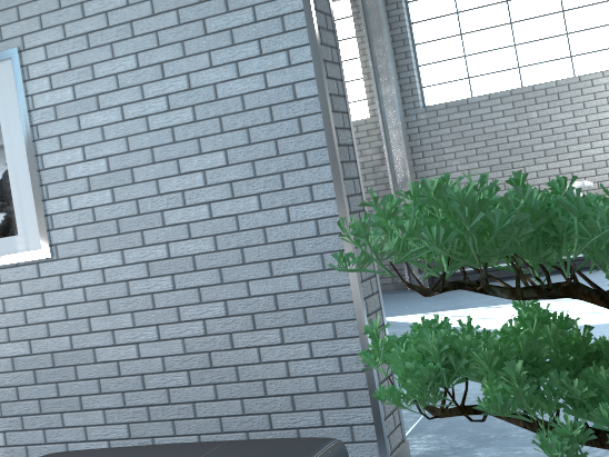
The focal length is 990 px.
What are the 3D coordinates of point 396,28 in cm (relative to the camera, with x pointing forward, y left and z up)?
(1135, -104, 229)

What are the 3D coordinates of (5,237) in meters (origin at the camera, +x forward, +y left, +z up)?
(4.64, 1.44, -0.05)

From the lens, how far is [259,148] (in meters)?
4.18

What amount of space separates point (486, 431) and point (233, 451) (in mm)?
1596

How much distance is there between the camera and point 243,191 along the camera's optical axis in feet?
13.9

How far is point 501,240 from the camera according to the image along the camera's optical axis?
0.73 m

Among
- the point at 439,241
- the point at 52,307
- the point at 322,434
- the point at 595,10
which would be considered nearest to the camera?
the point at 439,241

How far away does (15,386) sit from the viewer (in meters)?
4.70

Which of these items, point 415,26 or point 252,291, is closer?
point 252,291

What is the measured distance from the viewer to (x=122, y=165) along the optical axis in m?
4.41

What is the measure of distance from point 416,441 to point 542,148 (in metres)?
6.90

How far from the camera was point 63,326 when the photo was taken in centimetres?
459

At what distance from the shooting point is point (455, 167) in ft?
36.9

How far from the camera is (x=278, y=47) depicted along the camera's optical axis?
412 cm

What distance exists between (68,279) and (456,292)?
20.9 ft

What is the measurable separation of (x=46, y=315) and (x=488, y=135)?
741 centimetres

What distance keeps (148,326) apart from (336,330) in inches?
34.9

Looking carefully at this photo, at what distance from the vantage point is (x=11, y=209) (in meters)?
4.61

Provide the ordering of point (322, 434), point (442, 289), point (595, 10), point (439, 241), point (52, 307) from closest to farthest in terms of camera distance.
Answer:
point (439, 241)
point (442, 289)
point (322, 434)
point (52, 307)
point (595, 10)

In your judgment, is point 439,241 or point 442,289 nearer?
point 439,241

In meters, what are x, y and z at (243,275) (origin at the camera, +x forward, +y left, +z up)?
(4.26, 0.26, -0.20)

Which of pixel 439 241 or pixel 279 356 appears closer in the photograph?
pixel 439 241

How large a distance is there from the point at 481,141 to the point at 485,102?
430 mm
